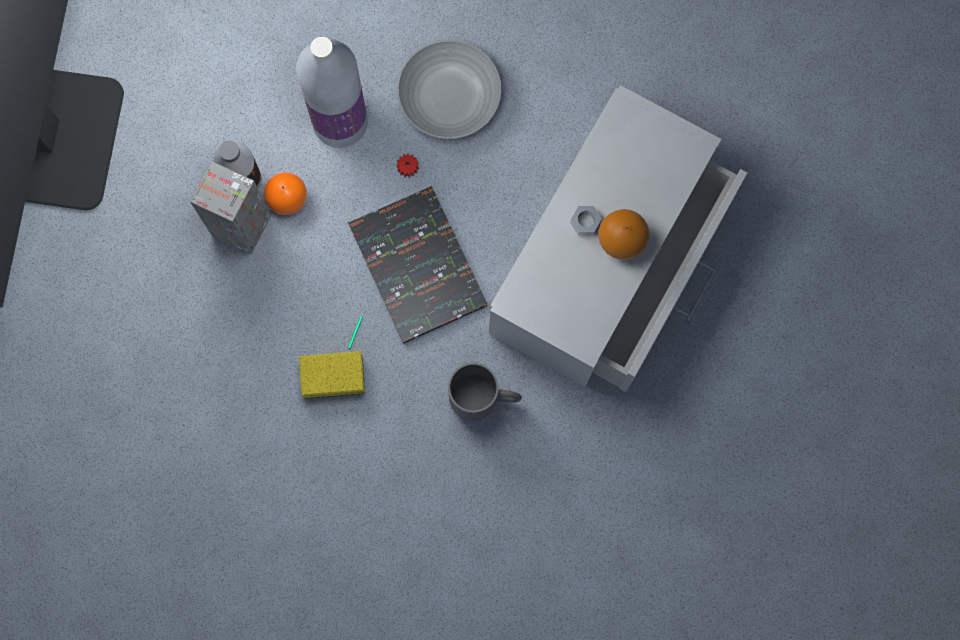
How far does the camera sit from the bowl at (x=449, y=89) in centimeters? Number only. 242
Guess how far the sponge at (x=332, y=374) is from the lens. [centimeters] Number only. 229
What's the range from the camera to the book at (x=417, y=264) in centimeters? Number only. 235
